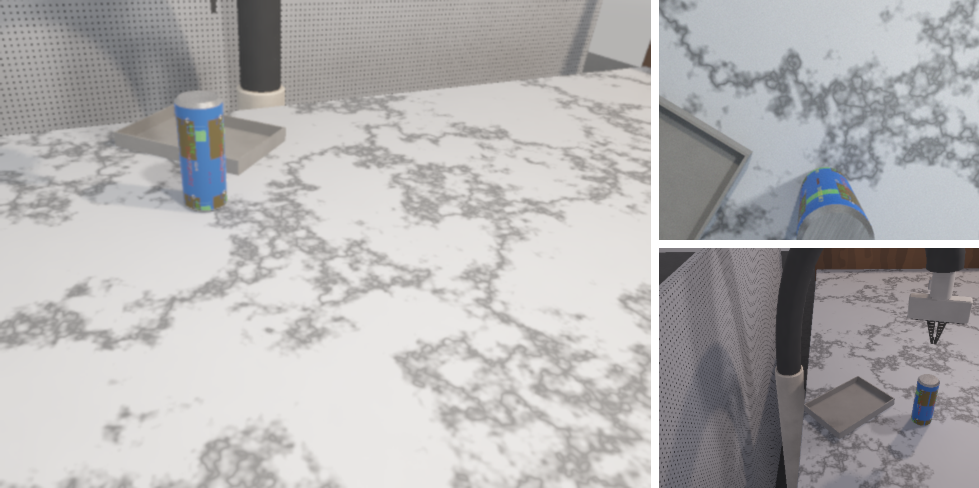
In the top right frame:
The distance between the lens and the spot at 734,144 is 30.8 centimeters.
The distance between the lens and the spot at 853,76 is 32.5 centimeters.
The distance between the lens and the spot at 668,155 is 31.9 centimeters.
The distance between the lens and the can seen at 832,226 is 19.5 centimeters.
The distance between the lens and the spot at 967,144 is 33.2 centimeters.
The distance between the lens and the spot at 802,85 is 32.4 centimeters.
